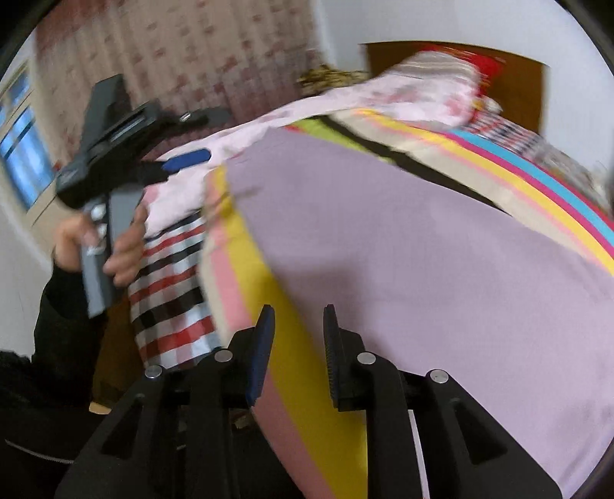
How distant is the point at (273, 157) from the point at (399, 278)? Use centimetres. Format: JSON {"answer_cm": 30.1}
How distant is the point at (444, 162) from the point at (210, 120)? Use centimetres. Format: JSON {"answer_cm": 30.2}
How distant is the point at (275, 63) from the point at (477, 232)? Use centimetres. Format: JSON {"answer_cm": 209.8}
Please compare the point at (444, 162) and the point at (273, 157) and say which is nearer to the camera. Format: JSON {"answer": "point at (444, 162)"}
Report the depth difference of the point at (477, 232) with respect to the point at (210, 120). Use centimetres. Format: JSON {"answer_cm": 4.4}
